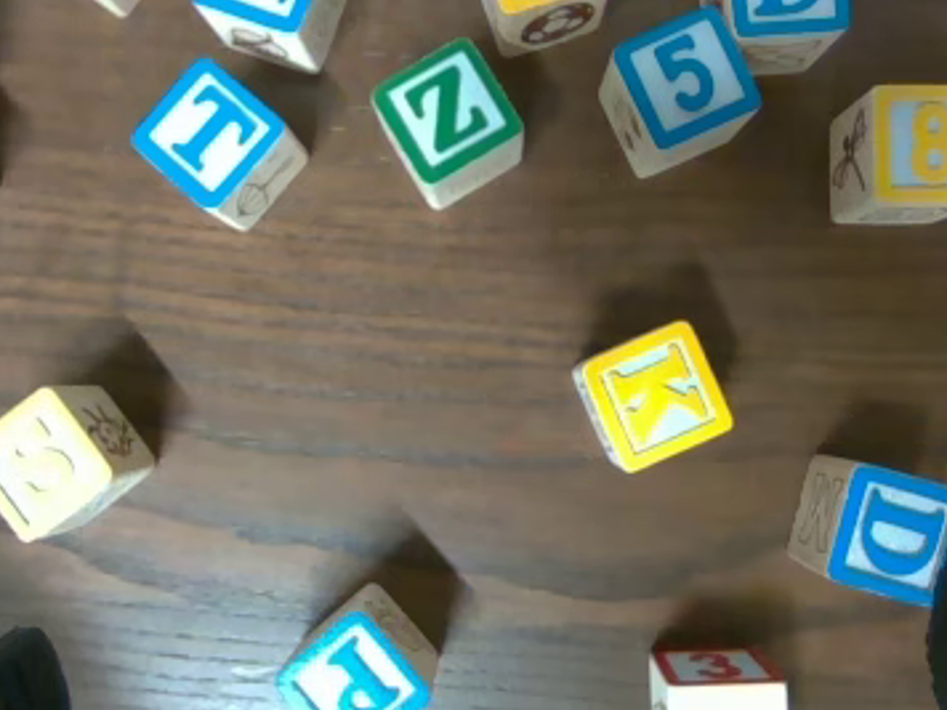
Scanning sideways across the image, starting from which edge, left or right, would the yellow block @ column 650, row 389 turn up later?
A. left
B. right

A. left

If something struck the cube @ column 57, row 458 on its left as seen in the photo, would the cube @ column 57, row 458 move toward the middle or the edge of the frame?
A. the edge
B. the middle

B. the middle

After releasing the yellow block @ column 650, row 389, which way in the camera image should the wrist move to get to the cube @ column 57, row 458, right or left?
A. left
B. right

A. left

